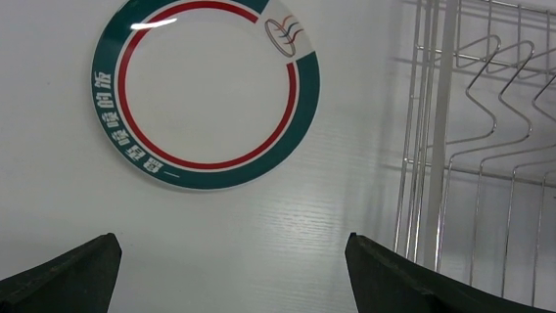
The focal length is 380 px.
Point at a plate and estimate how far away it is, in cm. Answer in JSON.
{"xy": [207, 83], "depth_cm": 34.8}
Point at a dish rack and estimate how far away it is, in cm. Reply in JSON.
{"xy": [476, 220], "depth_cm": 35.5}
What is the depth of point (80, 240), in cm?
32.8
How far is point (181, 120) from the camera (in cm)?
34.1
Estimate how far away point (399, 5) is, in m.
0.376
